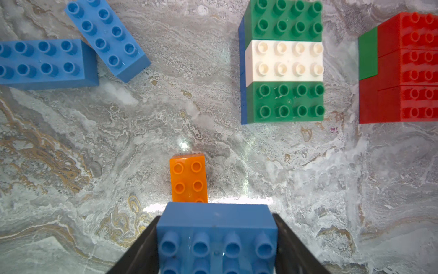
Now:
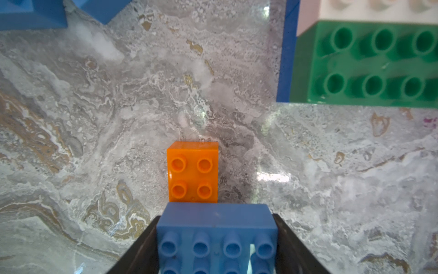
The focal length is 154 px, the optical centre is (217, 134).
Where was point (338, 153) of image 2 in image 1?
[285, 155]
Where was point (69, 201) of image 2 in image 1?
[85, 217]
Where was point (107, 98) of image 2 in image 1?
[124, 130]
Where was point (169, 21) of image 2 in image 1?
[169, 79]
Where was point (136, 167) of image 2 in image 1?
[145, 181]
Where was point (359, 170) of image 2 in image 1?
[301, 165]
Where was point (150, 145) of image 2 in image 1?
[156, 162]
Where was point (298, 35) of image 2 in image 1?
[246, 86]
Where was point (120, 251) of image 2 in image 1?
hidden
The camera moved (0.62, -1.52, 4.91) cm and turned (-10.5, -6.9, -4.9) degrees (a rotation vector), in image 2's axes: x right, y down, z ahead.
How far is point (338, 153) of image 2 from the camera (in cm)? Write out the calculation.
Match in image 1: (285, 155)
Lens distortion: small
Corrected for the turn = (285, 155) rotated by (10.5, 6.9, 4.9) degrees = (307, 134)
Shift in x = 307 - 338 = -31 px
Pixels from centre = 307 - 217 = 90 px
Depth = (focal length * move right - pixels from centre * move ahead) / shift = (154 * 0.62 - 90 * 4.91) / (-31) = (95.48 - 441.9) / (-31) = -346.42 / (-31) = 11.2 cm
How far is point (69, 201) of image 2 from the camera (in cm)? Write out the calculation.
Match in image 1: (85, 217)
Lens distortion: small, but non-square pixels can throw off triangulation
Depth ~ 12.3 cm
